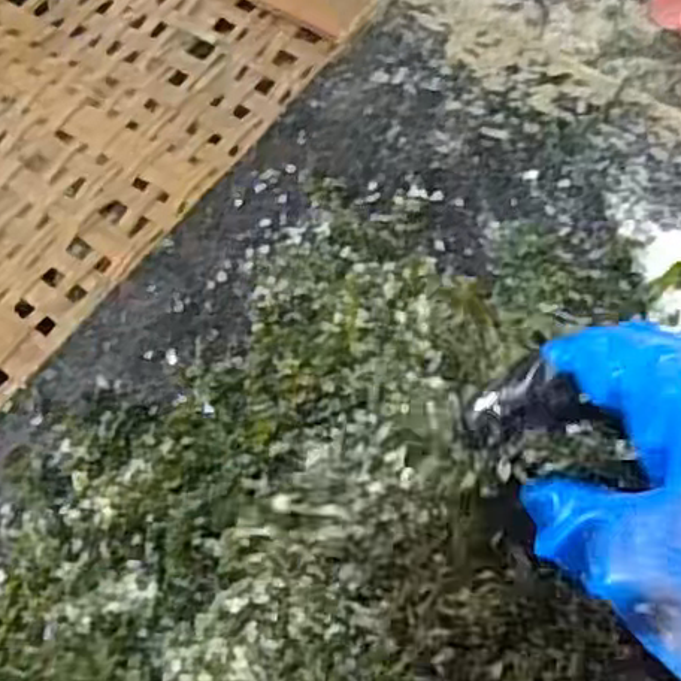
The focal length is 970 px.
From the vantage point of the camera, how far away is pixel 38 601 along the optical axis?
0.397m

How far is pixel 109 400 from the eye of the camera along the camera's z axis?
44.2 centimetres

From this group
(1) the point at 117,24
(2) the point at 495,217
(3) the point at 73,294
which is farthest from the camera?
(1) the point at 117,24

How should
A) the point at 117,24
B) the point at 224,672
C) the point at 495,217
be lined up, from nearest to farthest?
the point at 224,672 < the point at 495,217 < the point at 117,24

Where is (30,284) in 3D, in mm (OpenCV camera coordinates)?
(-161, -29, 502)

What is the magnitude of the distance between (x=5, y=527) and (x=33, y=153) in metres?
0.220

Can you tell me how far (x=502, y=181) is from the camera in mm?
445

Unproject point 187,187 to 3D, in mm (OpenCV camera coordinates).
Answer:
(-81, -81, 509)

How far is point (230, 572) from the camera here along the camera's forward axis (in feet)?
1.227

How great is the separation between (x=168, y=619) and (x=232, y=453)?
0.067 m

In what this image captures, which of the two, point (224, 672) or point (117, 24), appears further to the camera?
point (117, 24)

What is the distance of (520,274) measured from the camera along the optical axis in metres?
0.421

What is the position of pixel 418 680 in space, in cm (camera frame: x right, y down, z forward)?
(2.7, 11.9, 35.3)

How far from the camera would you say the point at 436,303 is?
0.415 m

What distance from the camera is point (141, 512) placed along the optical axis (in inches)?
15.33

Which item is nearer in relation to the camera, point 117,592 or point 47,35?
point 117,592

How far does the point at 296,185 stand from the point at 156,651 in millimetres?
217

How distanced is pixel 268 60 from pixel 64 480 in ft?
0.845

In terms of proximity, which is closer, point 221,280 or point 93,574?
point 93,574

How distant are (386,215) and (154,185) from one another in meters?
0.140

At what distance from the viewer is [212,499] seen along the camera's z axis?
1.248 ft

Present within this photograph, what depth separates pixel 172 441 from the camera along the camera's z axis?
40.7cm

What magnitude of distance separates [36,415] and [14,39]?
0.892 ft
